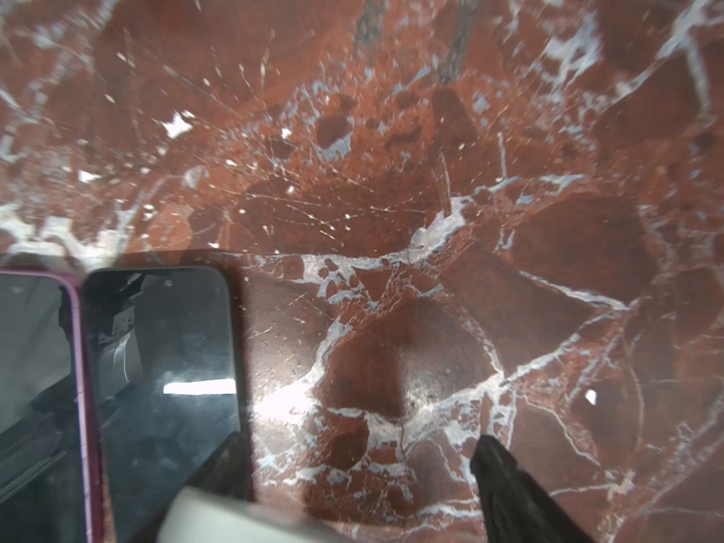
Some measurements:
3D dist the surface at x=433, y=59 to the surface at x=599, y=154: 3.6 inches.
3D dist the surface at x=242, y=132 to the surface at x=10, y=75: 4.4 inches.
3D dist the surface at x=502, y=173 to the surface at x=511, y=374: 3.8 inches.
